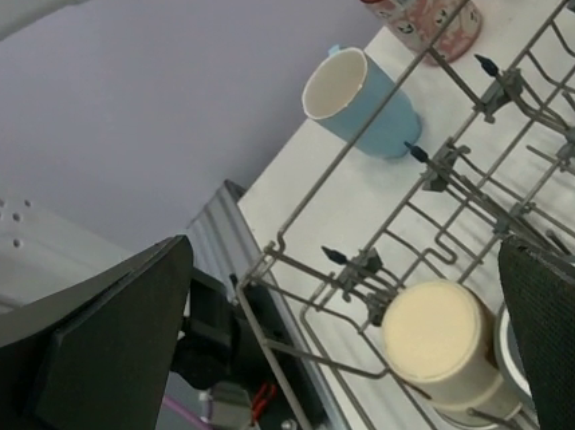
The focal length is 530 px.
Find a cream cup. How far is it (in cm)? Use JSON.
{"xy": [444, 344], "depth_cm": 29.5}
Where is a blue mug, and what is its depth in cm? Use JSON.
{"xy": [357, 105], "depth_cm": 48.6}
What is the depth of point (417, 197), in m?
0.525
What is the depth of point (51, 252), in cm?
35.6
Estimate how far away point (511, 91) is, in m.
0.414
